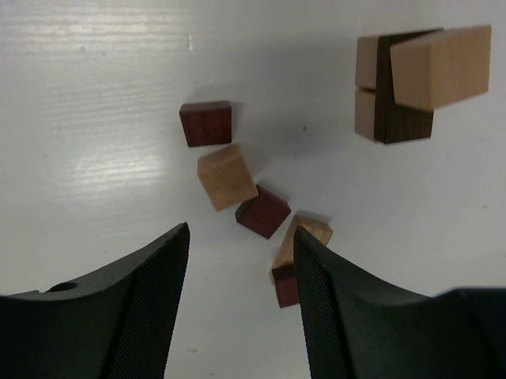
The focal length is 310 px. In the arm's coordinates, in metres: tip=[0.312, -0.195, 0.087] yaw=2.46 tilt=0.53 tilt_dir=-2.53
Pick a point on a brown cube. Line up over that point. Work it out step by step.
Brown cube: pixel (285, 279)
Where the gripper would land: (231, 192)
Offset right in the picture ≈ 0.040 m
Offset up in the picture ≈ -0.075 m
Picture right, in the arm's axes = (cos(yaw), sin(yaw)) = (cos(2.46), sin(2.46)) = (-0.777, 0.630)
Picture up, in the arm's axes = (-sin(yaw), cos(yaw)) = (-0.630, -0.777)
Move = offset right * picture right + offset up * picture up = 0.040 * (-0.777, 0.630) + (-0.075) * (-0.630, -0.777) = (0.016, 0.083) m
New position = tip + move = (0.312, -0.195) + (0.016, 0.083) = (0.328, -0.112) m
Distance to move = sqrt(0.016^2 + 0.083^2) = 0.085 m
Lined up to begin with (within 0.02 m)? 0.085 >= 0.02, so no
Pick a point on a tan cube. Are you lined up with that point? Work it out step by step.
Tan cube: pixel (225, 178)
Where the gripper would land: (231, 192)
Offset right in the picture ≈ -0.004 m
Offset up in the picture ≈ 0.010 m
Picture right, in the arm's axes = (cos(yaw), sin(yaw)) = (cos(2.46), sin(2.46)) = (-0.777, 0.630)
Picture up, in the arm's axes = (-sin(yaw), cos(yaw)) = (-0.630, -0.777)
Move = offset right * picture right + offset up * picture up = -0.004 * (-0.777, 0.630) + 0.010 * (-0.630, -0.777) = (-0.003, -0.010) m
New position = tip + move = (0.312, -0.195) + (-0.003, -0.010) = (0.309, -0.205) m
Distance to move = sqrt((-0.003)^2 + (-0.010)^2) = 0.010 m
Lined up (within 0.02 m)? 0.010 < 0.02, so yes
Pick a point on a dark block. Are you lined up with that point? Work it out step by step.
Dark block: pixel (206, 121)
Where the gripper would land: (231, 192)
Offset right in the picture ≈ -0.014 m
Offset up in the picture ≈ 0.043 m
Picture right, in the arm's axes = (cos(yaw), sin(yaw)) = (cos(2.46), sin(2.46)) = (-0.777, 0.630)
Picture up, in the arm's axes = (-sin(yaw), cos(yaw)) = (-0.630, -0.777)
Move = offset right * picture right + offset up * picture up = -0.014 * (-0.777, 0.630) + 0.043 * (-0.630, -0.777) = (-0.016, -0.042) m
New position = tip + move = (0.312, -0.195) + (-0.016, -0.042) = (0.296, -0.237) m
Distance to move = sqrt((-0.016)^2 + (-0.042)^2) = 0.045 m
Lined up (within 0.02 m)? 0.045 >= 0.02, so no
